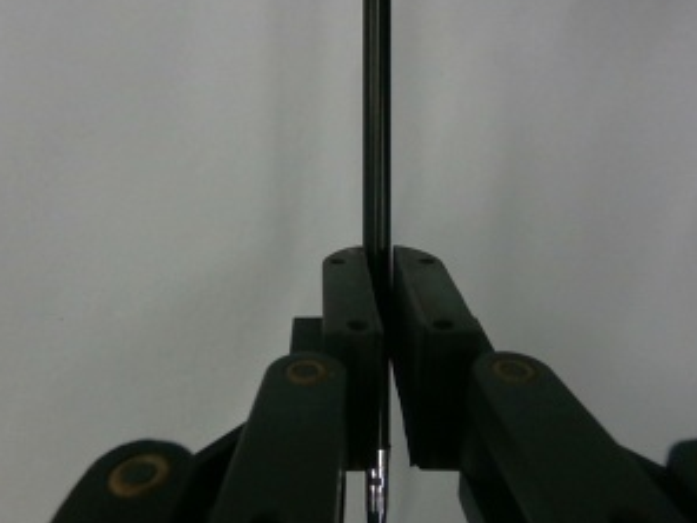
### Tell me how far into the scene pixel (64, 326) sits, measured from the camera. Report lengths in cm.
Approximately 13.0 centimetres

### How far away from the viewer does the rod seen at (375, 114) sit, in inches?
Approximately 3.6 inches

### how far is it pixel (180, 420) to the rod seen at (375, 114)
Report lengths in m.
Approximately 0.093 metres

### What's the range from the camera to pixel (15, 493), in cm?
Approximately 12.9 centimetres

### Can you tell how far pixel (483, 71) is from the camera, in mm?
Approximately 140 millimetres

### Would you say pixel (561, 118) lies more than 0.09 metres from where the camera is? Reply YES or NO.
YES

